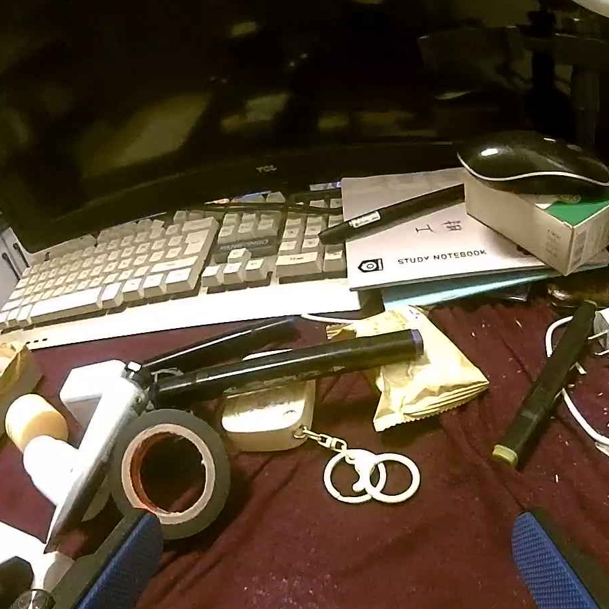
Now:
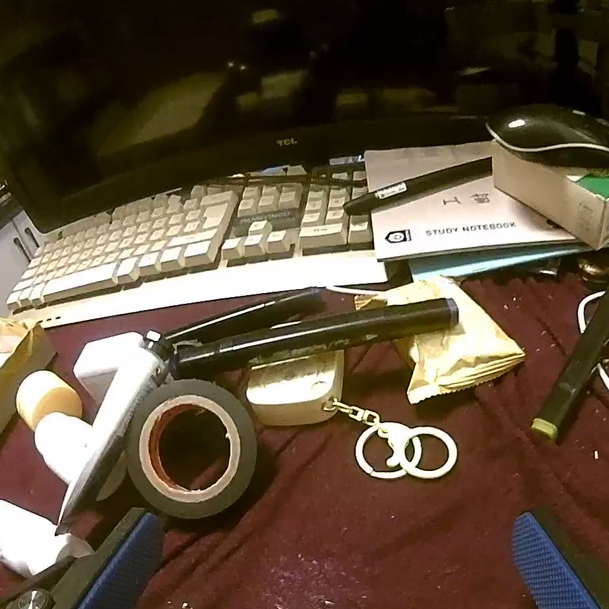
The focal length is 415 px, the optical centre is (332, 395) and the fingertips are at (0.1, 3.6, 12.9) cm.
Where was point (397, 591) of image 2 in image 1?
[364, 608]
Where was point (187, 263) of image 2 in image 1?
[169, 289]
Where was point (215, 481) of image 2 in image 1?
[192, 504]
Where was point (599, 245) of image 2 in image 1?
[568, 270]
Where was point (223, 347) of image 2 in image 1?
[201, 377]
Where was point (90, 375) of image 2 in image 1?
[76, 400]
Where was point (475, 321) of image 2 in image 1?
[440, 351]
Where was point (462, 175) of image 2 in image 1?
[435, 202]
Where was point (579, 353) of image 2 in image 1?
[543, 379]
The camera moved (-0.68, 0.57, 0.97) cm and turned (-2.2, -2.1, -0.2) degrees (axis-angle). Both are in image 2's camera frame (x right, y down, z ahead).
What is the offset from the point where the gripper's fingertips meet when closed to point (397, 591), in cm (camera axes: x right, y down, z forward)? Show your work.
In image 1: (364, 608)
Lens distortion: too large to triangulate
Estimated depth ~ 13.7 cm
Right of the camera ~ 2.3 cm
Down from the camera ~ 7.1 cm
Offset = (right, down, depth) - fingertips = (2.3, 7.1, 13.7) - (0.1, 3.6, 12.9) = (2.2, 3.5, 0.8) cm
If I closed now, would that point be between the fingertips? no
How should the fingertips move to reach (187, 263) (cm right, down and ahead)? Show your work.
In image 1: (169, 289)
Lens distortion: too large to triangulate
Estimated depth ~ 29.4 cm
Right of the camera ~ -11.2 cm
Down from the camera ~ -10.2 cm
Offset = (right, down, depth) - fingertips = (-11.2, -10.2, 29.4) - (0.1, 3.6, 12.9) = (-11.3, -13.8, 16.5) cm
If I closed now, would that point be between the fingertips? no
